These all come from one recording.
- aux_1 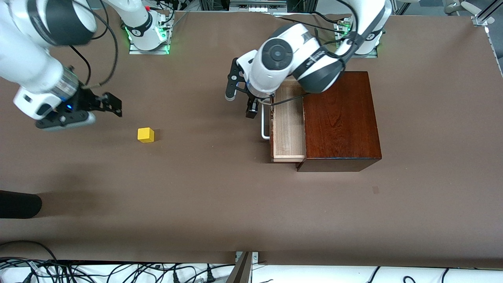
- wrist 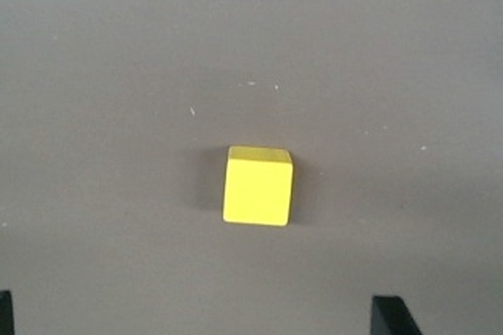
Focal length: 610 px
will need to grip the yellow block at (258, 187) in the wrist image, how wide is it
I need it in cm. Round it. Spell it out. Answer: five centimetres
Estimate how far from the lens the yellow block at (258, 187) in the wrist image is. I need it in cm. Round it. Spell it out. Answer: forty-six centimetres
